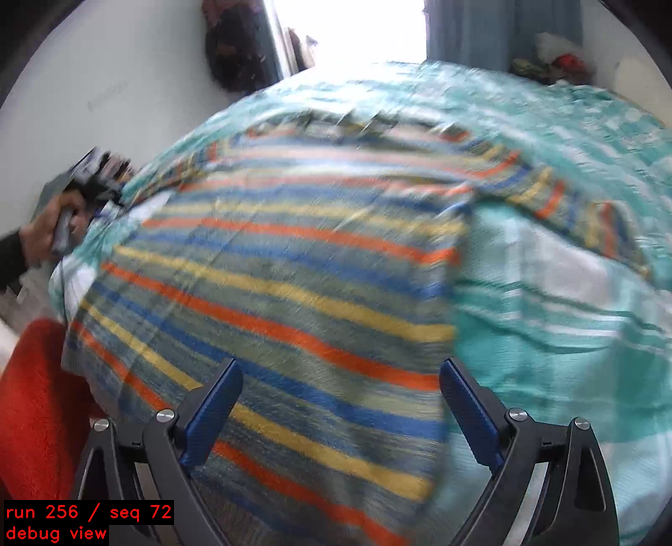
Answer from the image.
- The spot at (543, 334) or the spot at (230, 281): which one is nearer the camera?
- the spot at (543, 334)
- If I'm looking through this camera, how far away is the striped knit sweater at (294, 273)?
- approximately 16.4 cm
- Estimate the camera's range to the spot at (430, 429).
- approximately 10.1 cm
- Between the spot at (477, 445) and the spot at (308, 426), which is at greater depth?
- the spot at (308, 426)
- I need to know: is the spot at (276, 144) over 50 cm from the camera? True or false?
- false
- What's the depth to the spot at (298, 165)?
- approximately 27.4 cm
